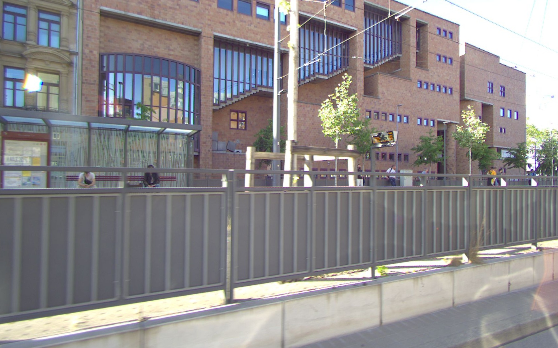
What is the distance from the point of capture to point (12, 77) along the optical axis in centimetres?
2124

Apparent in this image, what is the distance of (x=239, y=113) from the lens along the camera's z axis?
36.6m

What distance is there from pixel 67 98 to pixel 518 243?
26045 mm

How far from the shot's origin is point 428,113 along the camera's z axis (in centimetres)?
4084

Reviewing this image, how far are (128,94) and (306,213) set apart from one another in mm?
29270

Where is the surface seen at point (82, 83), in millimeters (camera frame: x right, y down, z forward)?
(-13829, -6150, 23070)

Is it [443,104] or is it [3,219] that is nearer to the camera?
[3,219]

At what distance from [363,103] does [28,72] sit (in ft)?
96.3

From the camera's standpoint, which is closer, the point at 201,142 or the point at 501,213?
the point at 501,213

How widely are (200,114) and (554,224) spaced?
25.3m

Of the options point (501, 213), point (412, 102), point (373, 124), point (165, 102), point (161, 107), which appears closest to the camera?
point (501, 213)

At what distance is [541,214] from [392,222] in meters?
2.77

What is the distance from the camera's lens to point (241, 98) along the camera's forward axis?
32700 mm

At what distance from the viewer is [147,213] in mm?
10473

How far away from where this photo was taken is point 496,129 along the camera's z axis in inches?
2151

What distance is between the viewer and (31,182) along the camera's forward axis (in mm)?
11050

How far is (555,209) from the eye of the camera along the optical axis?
4673mm

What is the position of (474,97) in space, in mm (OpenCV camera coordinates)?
(30870, -11593, 51043)

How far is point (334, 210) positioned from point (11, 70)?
27.8 metres

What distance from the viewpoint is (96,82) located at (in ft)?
77.1

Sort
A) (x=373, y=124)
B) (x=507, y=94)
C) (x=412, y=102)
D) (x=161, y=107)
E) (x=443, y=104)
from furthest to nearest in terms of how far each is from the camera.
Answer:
(x=507, y=94) → (x=443, y=104) → (x=412, y=102) → (x=373, y=124) → (x=161, y=107)

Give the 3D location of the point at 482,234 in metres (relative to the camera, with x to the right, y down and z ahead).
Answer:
(2.34, 0.67, 3.74)

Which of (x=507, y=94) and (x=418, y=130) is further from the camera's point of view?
(x=507, y=94)
